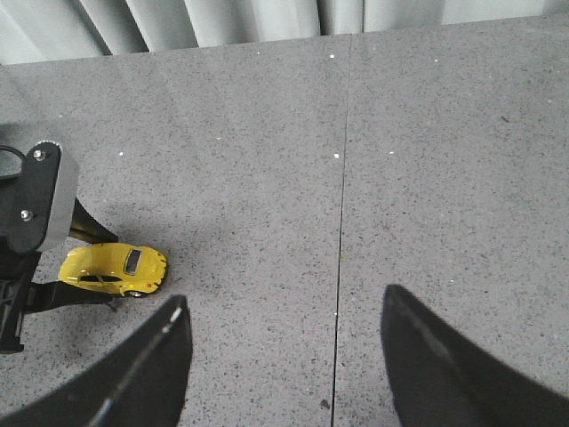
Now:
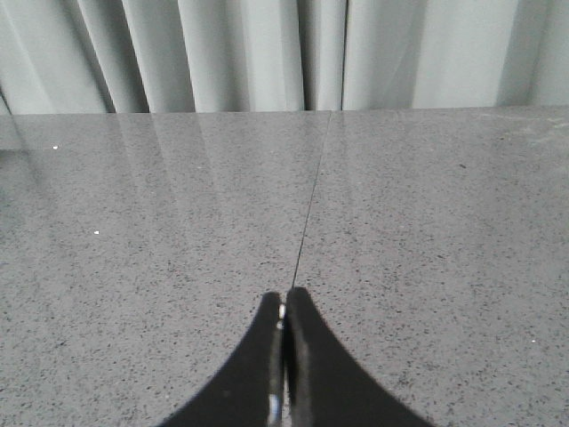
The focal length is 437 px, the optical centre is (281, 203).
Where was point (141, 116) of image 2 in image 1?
[141, 55]
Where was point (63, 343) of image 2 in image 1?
hidden
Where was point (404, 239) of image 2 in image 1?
[444, 234]
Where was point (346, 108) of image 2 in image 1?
[368, 30]
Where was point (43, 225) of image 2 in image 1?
hidden
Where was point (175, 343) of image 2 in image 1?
[237, 376]
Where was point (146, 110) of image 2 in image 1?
[145, 50]
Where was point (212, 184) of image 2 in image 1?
[237, 164]
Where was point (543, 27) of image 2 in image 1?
out of view
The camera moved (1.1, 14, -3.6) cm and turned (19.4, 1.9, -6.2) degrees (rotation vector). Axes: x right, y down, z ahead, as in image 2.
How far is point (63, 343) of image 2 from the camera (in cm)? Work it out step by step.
In image 1: hidden, so can't triangulate
Estimated depth: about 33.1 cm
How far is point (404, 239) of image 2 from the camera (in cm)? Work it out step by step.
In image 1: (444, 234)
Lens distortion: small
With the camera's turn undone = (444, 234) rotated by (-19.4, -1.9, 6.2) degrees = (429, 410)
Disparity in y = 410 - 239 = 171 px
Pixels from centre = 410 - 203 = 207 px
Depth = (focal length * move down - pixels from centre * move ahead) / disparity = (437 * 14 - 207 * (-3.6)) / 171 = (6118 - (-745.2)) / 171 = 6863.2 / 171 = 40.1 cm
